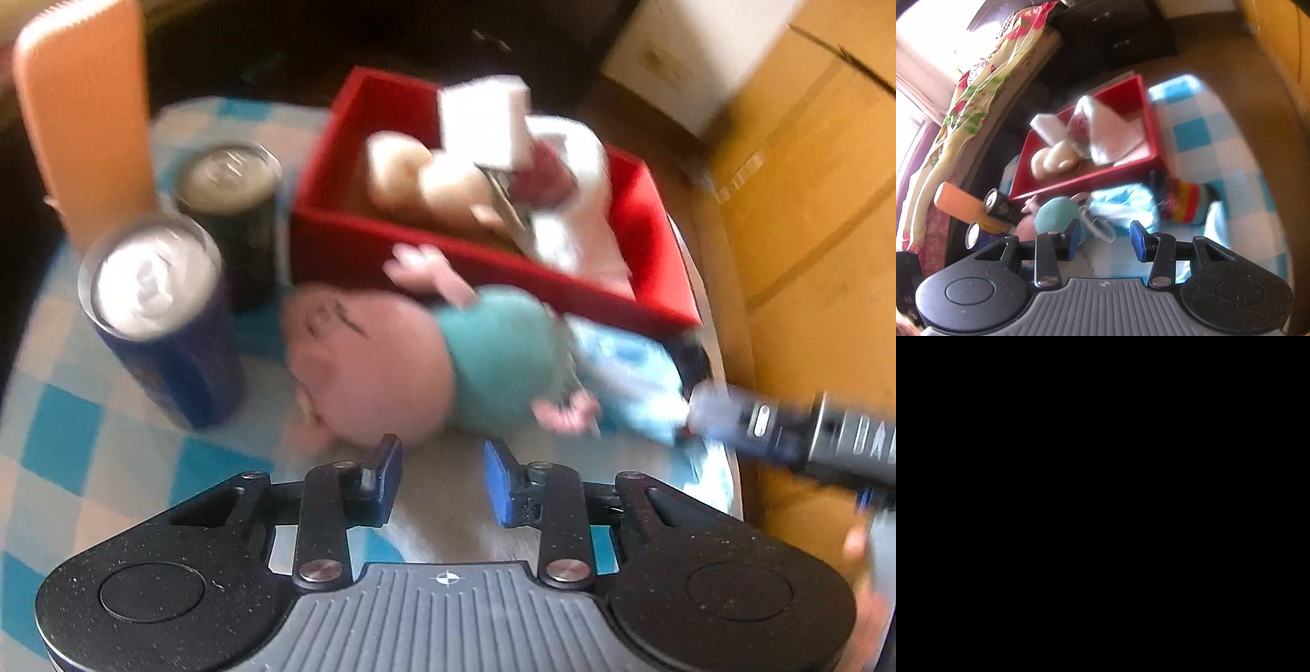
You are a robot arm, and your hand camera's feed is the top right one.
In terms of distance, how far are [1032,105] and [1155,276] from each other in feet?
2.82

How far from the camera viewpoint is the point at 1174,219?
0.21m

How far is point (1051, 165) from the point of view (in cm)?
34.3

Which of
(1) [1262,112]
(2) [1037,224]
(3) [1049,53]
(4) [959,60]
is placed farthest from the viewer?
(4) [959,60]

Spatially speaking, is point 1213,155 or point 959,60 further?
point 959,60

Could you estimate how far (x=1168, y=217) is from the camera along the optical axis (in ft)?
0.68

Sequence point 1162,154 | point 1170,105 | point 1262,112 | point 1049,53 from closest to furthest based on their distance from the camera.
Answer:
point 1162,154 < point 1170,105 < point 1262,112 < point 1049,53

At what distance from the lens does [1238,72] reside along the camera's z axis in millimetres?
580

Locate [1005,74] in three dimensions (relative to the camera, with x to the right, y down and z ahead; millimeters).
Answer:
(-405, -429, 633)

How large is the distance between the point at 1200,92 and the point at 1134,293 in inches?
14.11

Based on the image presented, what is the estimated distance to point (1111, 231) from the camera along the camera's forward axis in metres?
0.24

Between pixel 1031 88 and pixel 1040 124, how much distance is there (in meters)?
0.58

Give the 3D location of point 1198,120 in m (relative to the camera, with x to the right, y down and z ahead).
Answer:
(0.153, -0.096, 0.278)

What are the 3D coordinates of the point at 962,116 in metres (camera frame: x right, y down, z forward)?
(-0.525, -0.234, 0.542)

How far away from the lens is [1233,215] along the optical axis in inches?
7.71

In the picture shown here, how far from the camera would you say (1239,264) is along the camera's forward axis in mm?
56

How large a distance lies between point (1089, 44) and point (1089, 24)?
0.12 m

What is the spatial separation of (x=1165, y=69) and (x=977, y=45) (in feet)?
5.73

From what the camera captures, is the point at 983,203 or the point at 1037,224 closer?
the point at 1037,224

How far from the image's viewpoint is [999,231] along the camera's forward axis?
13.11 inches

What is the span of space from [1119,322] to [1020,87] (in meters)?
0.86

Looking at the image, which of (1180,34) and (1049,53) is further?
(1180,34)

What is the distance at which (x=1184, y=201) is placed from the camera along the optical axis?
0.20 metres
